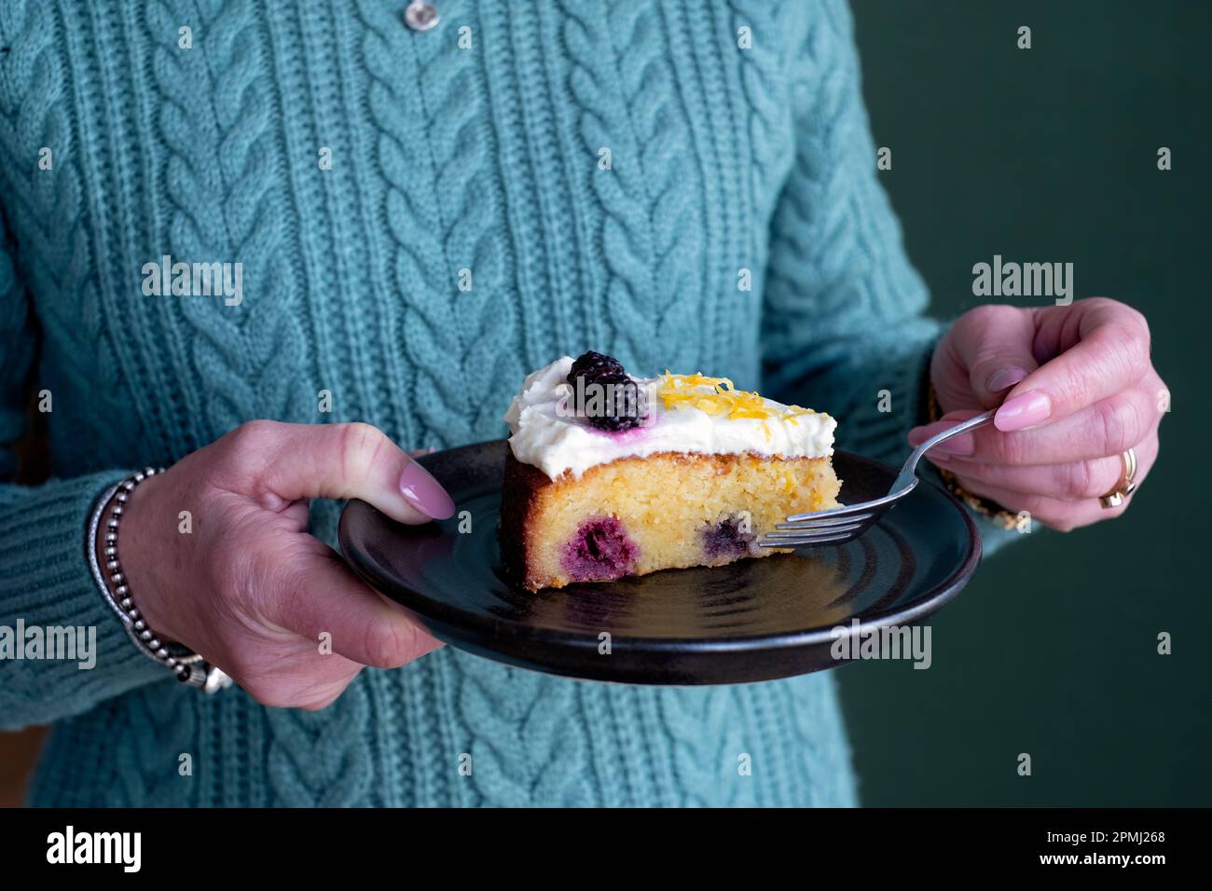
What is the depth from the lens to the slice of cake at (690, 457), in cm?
66.5
